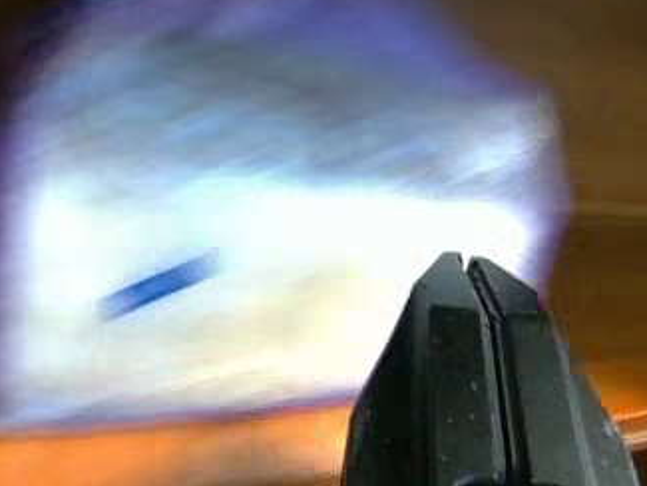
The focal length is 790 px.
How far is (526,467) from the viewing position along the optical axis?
0.068m

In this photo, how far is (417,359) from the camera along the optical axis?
0.270ft

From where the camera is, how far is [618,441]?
0.073 meters

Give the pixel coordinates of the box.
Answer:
(253, 253)

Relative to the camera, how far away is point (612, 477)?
0.228 ft

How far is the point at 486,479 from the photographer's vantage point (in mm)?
67
